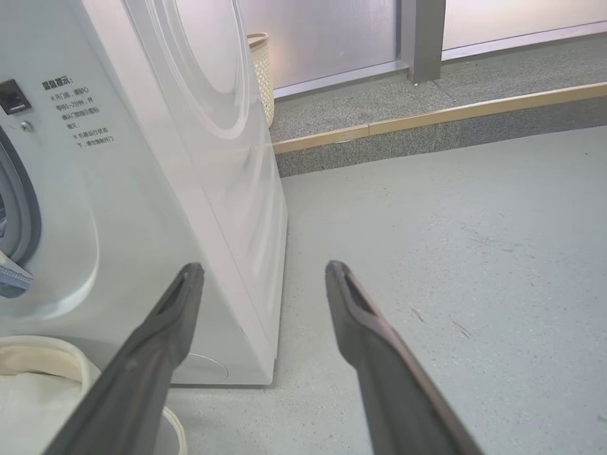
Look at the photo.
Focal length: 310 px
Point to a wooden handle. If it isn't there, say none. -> none
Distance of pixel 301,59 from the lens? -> ~986 mm
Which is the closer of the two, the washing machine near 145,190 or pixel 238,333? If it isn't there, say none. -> the washing machine near 145,190
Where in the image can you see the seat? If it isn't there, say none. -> none
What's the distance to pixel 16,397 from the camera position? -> ~390 mm
